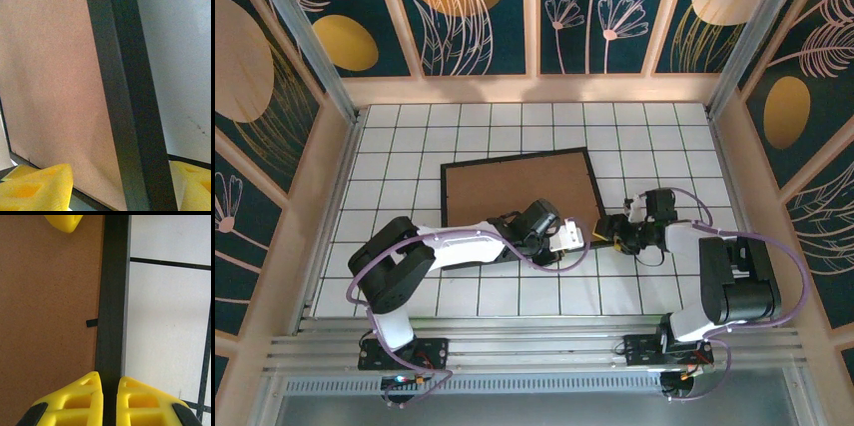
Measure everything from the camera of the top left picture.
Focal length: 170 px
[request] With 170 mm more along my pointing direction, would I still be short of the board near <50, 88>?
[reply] no
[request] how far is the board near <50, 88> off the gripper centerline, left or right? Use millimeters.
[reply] 70 mm to the left
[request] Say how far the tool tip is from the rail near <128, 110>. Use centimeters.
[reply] about 3.7 cm
